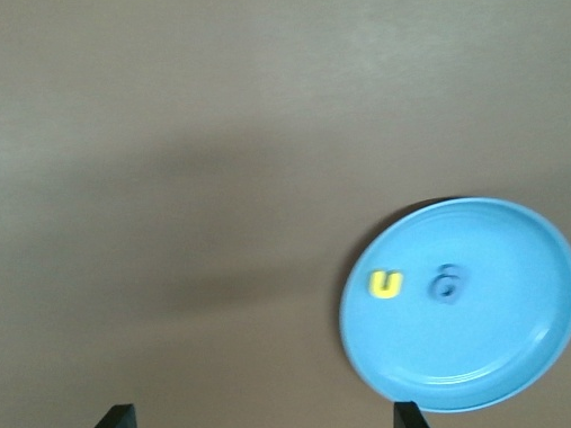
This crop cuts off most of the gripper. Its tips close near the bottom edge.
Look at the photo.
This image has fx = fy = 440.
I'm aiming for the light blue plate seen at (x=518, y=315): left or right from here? right
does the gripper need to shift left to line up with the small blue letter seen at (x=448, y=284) no
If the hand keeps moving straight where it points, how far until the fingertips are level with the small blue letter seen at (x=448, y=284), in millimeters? 208 millimeters
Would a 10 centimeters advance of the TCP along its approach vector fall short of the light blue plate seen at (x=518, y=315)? yes
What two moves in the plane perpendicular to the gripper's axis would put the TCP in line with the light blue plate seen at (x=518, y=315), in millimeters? right 211 millimeters, down 24 millimeters
